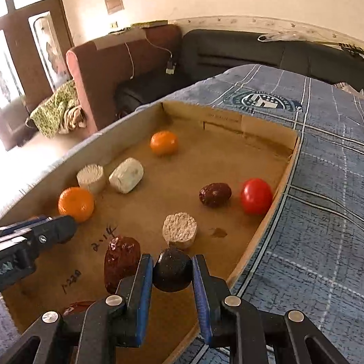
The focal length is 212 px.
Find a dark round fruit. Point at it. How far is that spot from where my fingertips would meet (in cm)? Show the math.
Where the fingertips would meet: at (171, 263), depth ≈ 12.9 cm
Dark round fruit: at (171, 270), depth ≈ 10.9 cm
Forward = object depth - fingertip depth = 10.9 - 12.9 = -2.0 cm
Right of the fingertips ≈ 0.0 cm
Down from the fingertips ≈ -0.2 cm
Total distance = √(forward² + right² + down²) = √((-2.0)² + 0.0² + (-0.2)²) = 2.0 cm
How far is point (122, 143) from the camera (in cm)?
26.4
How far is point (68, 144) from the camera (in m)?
1.895
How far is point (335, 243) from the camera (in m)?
0.143
